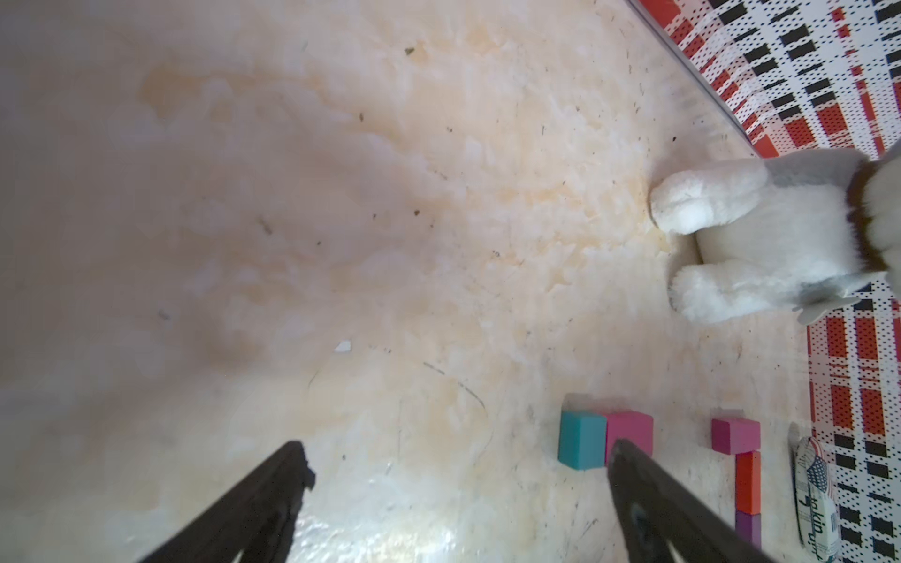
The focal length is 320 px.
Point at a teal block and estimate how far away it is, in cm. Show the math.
Pixel: (580, 452)
Opposite edges: (559, 439), (605, 441)
Apparent size = √((605 - 559)² + (441 - 439)²) = 46 px
Physical size ≈ 3.1 cm
Depth = focal length × physical size / apparent size = 320 × 3.1 / 46 = 21.6 cm
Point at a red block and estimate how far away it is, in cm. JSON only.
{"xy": [746, 460], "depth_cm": 34.8}
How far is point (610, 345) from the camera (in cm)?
24.4
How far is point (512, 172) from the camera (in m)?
0.201
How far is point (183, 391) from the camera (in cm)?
11.1
